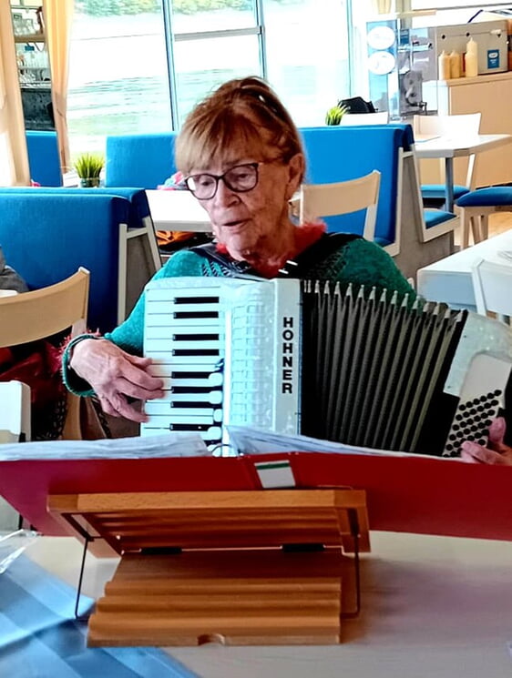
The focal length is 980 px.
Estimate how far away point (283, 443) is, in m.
0.91
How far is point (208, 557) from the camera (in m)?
0.98
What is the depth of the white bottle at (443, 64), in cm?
709.4
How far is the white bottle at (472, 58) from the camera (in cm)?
716.0
